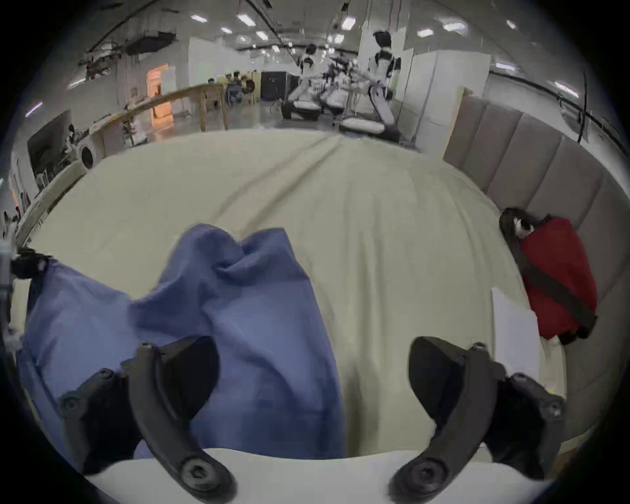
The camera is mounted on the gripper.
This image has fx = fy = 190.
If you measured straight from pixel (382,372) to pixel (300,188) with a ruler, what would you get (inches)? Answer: 10.7 in
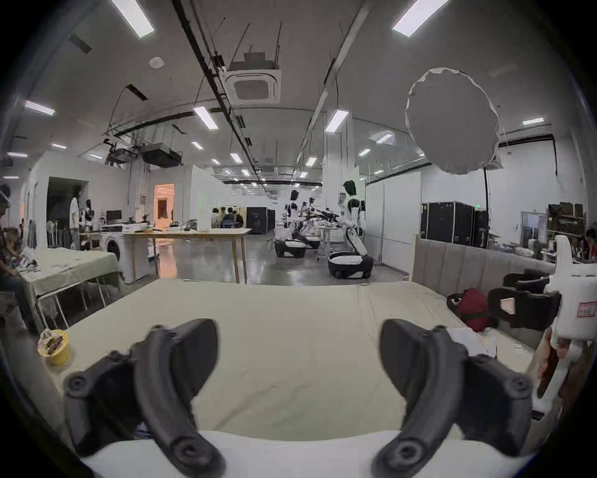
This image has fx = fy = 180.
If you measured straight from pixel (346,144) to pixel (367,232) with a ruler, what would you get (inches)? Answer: 148.3 in
